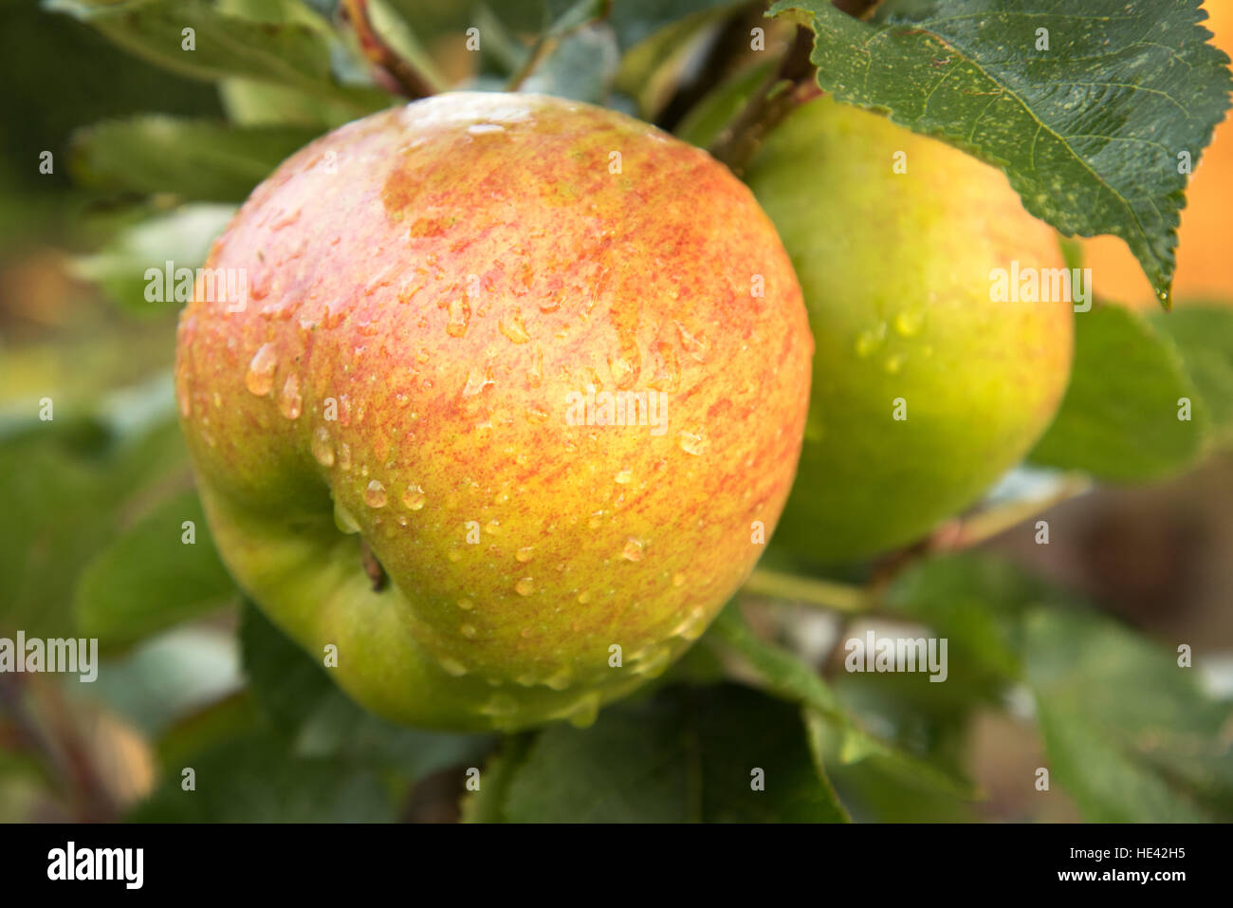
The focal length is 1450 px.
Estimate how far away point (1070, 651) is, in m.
0.252
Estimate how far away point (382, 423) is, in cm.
15.0
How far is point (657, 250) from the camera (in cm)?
15.4
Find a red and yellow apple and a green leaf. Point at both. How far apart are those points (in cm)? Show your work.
Red and yellow apple: pixel (477, 398), depth ≈ 14.8 cm
Green leaf: pixel (676, 764), depth ≈ 19.9 cm
Difference in the image plane ≈ 5.3 cm
Depth difference = 19.9 - 14.8 = 5.1 cm
Straight-line distance = √(difference in the image plane² + depth difference²) = √(5.3² + 5.1²) = 7.4 cm
